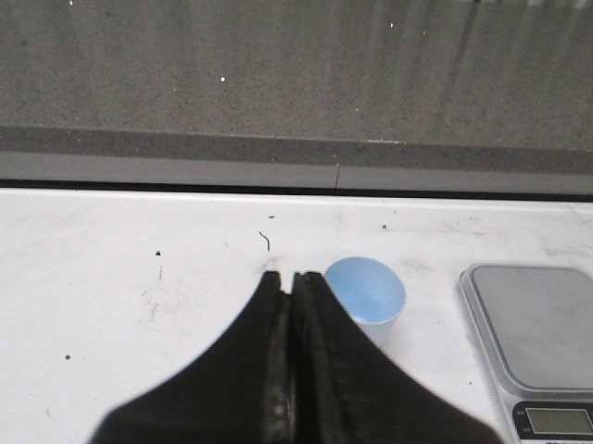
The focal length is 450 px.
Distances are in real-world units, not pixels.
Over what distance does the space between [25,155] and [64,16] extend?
36.9cm

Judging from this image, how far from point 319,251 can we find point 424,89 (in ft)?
1.049

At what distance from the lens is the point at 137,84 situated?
63.4 cm

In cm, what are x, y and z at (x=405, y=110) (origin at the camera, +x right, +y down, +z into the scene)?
(15.1, -12.7, 63.6)

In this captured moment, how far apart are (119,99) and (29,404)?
373mm

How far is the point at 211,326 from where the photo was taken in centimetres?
45.8

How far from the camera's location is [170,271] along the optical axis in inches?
19.98

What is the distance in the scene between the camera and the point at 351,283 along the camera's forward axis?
45.1 centimetres

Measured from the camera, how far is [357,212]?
0.606 metres

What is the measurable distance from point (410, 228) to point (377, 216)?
44mm

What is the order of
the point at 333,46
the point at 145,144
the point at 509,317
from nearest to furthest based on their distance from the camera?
the point at 509,317, the point at 145,144, the point at 333,46

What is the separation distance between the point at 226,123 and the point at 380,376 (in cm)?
52.9

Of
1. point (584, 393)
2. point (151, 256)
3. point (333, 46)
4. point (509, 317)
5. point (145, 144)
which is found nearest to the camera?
point (584, 393)

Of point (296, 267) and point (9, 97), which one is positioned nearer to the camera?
point (296, 267)

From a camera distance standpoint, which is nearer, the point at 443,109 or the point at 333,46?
the point at 443,109

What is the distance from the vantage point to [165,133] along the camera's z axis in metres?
0.552

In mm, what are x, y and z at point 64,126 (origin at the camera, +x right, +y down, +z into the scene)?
(-276, -89, 544)

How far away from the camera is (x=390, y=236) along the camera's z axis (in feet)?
1.884

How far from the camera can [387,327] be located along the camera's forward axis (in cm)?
39.7

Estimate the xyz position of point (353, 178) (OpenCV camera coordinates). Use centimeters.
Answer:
(7.6, -3.2, 61.3)

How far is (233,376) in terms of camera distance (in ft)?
0.230

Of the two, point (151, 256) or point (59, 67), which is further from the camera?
point (59, 67)

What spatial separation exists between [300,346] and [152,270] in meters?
0.437
